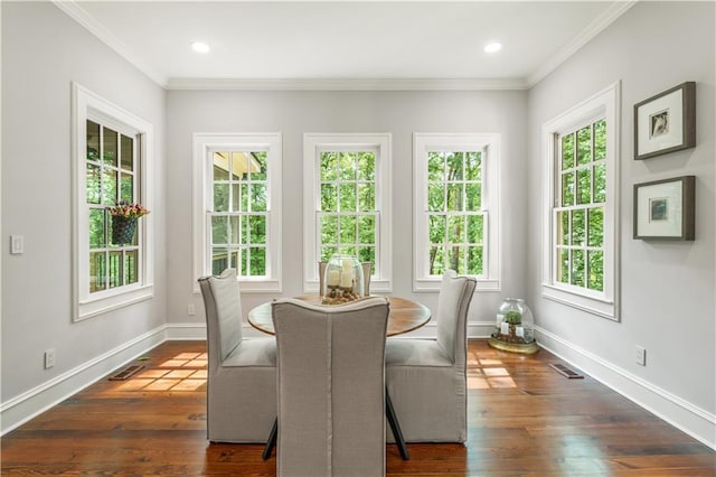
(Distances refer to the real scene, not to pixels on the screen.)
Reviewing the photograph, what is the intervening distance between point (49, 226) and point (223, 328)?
1.51m

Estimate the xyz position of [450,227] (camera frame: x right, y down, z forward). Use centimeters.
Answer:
(104, -12, 392)

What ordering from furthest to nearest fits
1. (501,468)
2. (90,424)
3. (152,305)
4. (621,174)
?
1. (152,305)
2. (621,174)
3. (90,424)
4. (501,468)

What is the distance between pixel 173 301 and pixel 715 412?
4405mm

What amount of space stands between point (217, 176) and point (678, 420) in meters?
4.33

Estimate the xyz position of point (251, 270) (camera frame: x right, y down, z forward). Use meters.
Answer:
(-1.19, 0.35, 3.87)

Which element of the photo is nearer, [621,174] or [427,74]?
[621,174]

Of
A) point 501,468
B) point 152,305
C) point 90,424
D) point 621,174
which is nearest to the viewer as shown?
point 501,468

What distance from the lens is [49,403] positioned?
7.66 feet

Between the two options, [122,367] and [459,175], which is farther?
[459,175]

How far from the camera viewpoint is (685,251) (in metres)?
2.09

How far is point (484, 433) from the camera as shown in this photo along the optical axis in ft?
6.68

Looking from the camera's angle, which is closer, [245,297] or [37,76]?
[37,76]

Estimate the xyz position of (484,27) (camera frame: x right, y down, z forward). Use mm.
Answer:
(1025, -1702, 2805)

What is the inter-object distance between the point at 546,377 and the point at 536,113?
2.62 meters

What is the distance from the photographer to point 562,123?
10.7 feet

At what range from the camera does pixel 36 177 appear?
225 cm

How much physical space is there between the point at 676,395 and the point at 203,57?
4.46m

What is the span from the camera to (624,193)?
8.38ft

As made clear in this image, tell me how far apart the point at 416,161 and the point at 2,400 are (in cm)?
369

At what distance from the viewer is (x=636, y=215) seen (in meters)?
2.43

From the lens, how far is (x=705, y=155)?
6.47ft

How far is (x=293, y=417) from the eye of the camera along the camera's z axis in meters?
1.46
